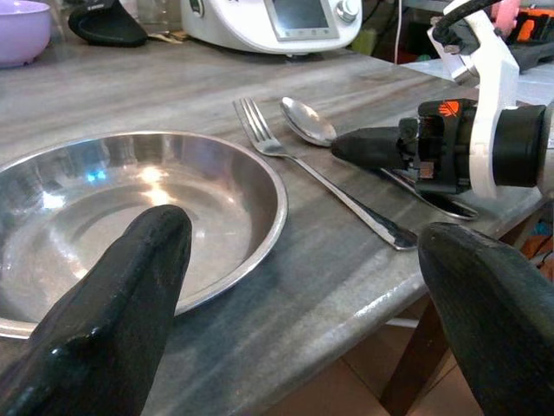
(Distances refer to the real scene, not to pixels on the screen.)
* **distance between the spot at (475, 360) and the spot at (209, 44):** 645 millimetres
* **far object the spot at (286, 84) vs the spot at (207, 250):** the spot at (286, 84)
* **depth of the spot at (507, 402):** 66 millimetres
